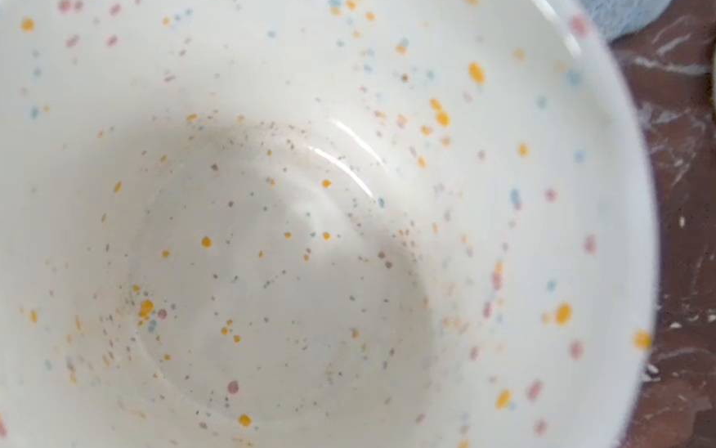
Work out which of pixel column 353, row 18 and pixel column 275, row 141 is closer to the camera. Pixel column 353, row 18 is nearer.
At what distance from the camera does pixel column 302, row 9 appear? Roughly 3.5 in.
Pixel column 494, row 21 is how far from the camera? Its depth is about 3.1 in.
Say the depth of pixel column 81, row 33. Estimated at 2.9 in.
